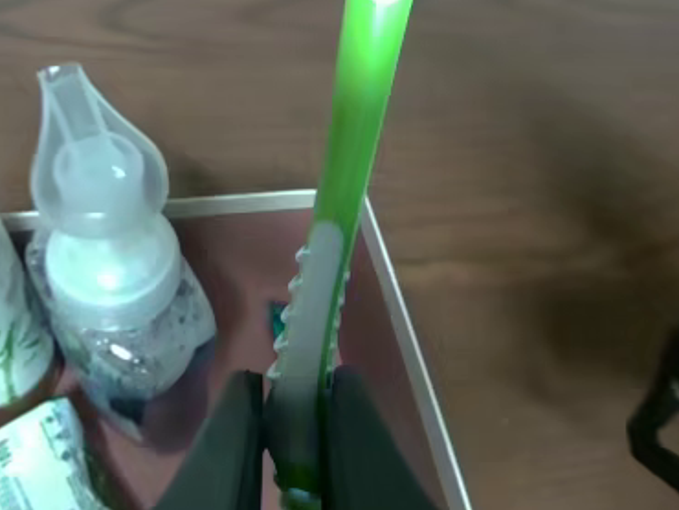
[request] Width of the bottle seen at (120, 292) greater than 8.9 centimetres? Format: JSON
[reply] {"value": false}
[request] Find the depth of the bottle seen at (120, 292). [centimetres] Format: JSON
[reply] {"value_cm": 18.1}
